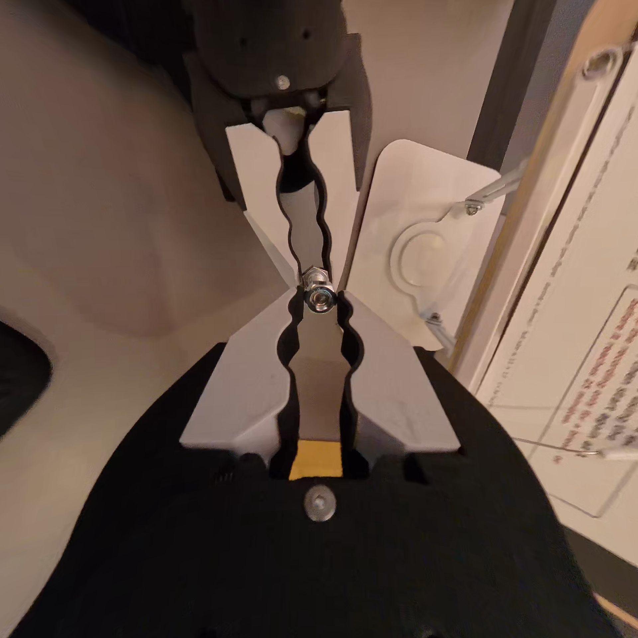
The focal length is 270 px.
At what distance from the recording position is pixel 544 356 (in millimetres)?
156

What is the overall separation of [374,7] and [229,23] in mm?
216

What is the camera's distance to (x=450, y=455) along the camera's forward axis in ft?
0.203

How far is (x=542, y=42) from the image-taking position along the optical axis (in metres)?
0.282

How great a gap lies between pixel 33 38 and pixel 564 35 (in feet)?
1.628

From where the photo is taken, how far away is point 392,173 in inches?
11.34

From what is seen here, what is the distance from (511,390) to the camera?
6.48 inches

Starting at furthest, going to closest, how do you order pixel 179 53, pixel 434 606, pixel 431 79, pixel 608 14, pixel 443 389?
pixel 431 79
pixel 179 53
pixel 608 14
pixel 443 389
pixel 434 606

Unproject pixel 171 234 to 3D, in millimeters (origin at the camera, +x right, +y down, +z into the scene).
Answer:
(-147, -84, 267)

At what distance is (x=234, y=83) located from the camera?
13.0cm

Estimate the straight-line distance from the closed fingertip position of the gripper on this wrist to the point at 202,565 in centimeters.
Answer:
12.4

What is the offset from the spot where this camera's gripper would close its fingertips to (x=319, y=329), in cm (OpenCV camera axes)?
(0.0, 2.7, 17.6)

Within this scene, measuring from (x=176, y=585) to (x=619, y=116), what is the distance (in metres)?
0.237

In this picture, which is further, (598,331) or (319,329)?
(319,329)

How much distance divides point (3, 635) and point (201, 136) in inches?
26.97

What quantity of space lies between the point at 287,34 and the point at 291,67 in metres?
0.012

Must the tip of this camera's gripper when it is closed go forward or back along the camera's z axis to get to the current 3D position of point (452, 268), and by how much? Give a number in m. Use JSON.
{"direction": "forward", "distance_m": 0.182}

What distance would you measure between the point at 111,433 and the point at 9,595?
0.921ft

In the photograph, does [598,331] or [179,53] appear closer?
[598,331]

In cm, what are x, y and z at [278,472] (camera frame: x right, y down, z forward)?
(-5.1, 19.2, 33.5)

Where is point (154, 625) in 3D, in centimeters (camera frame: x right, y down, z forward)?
(-2.3, 4.2, 3.7)

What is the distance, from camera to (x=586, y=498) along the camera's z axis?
15.4cm

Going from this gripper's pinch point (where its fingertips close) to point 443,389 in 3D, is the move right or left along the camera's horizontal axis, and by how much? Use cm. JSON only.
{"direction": "right", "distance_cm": 3.6}

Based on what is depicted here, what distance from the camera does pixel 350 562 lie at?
4.3 cm

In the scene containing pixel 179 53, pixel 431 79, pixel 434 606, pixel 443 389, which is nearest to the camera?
pixel 434 606

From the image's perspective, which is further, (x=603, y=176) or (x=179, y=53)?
(x=179, y=53)

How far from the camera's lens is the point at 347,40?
0.432 ft
